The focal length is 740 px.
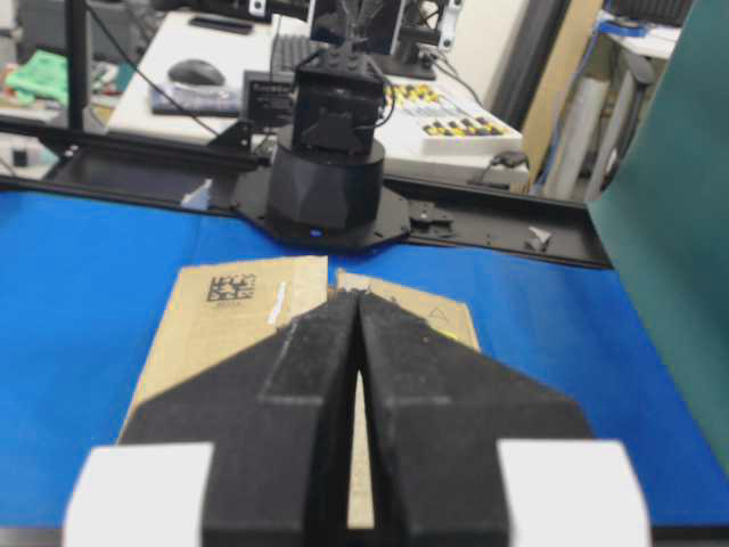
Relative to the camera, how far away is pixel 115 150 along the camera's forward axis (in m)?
0.927

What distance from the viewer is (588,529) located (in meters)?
0.079

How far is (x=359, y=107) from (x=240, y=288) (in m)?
0.297

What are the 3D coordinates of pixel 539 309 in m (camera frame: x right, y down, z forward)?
(0.188, 0.027, 0.771)

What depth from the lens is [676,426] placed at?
64.2 centimetres

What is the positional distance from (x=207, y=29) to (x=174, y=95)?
44.1 cm

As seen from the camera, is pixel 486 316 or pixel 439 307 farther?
pixel 486 316

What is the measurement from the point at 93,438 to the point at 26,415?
0.164 feet

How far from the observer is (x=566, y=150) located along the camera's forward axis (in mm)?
3067

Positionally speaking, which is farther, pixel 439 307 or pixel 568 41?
pixel 568 41

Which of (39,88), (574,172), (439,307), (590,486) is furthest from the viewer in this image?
(574,172)

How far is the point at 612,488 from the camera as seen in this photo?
80 mm

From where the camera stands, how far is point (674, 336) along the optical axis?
719mm

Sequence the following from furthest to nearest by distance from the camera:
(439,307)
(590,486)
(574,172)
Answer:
(574,172) > (439,307) > (590,486)

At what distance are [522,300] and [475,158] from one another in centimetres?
51.3

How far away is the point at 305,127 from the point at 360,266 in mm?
153

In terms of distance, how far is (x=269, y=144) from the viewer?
986 millimetres

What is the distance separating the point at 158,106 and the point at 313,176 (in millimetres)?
448

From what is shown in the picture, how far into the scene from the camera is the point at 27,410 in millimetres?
515

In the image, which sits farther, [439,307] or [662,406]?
[662,406]

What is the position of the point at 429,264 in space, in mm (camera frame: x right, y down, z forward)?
(78, -20, 806)

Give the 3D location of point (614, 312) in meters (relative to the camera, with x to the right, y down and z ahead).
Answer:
(0.275, 0.032, 0.797)

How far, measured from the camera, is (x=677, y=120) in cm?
77.4
